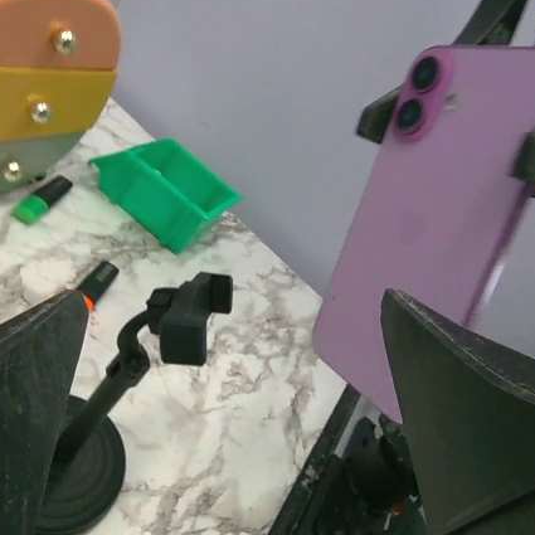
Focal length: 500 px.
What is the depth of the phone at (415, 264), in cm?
19.3
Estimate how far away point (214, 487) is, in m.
0.451
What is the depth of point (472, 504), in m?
0.087
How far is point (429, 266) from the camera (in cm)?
18.8
